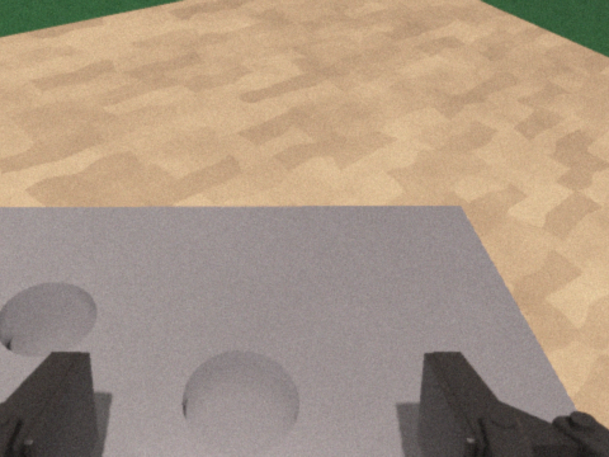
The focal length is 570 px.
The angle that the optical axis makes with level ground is 42 deg.
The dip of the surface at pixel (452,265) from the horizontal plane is 0 deg.
